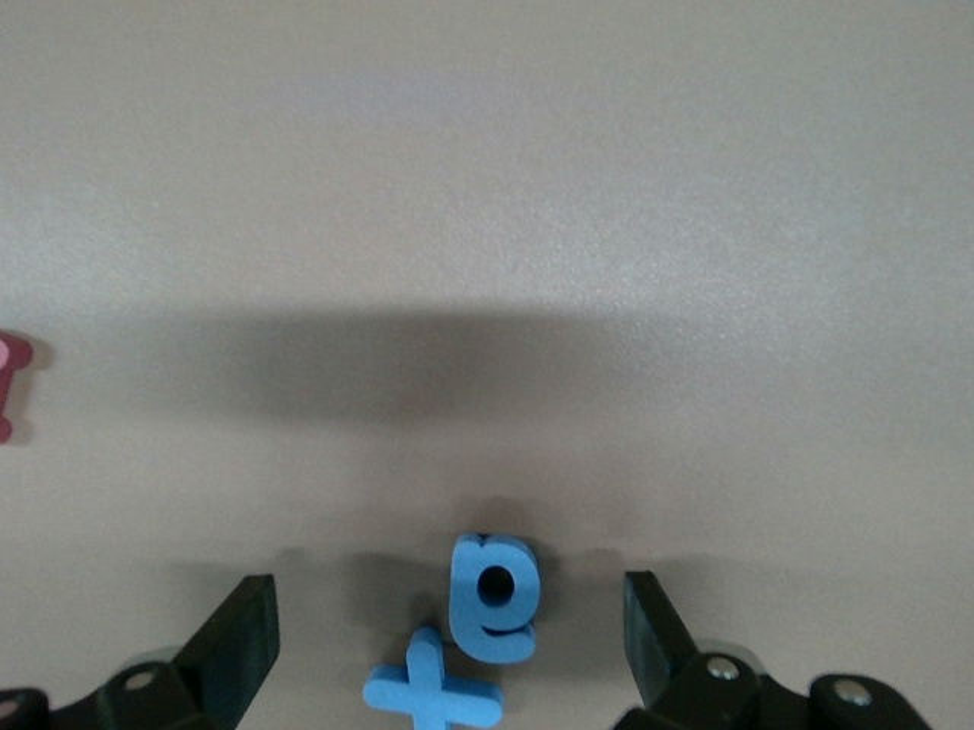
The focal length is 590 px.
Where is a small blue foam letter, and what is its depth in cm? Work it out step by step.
Pixel: (495, 581)
Edge pixels: (491, 662), (498, 536)
Span in pixels = √((498 - 491)² + (662 - 536)²) = 126 px
Physical span ≈ 3.4 cm
Distance from the camera = focal length × physical span / span in pixels = 590 × 3.4 / 126 = 15.9 cm
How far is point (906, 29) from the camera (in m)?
0.142
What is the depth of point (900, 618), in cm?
15.4
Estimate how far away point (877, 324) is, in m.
0.148
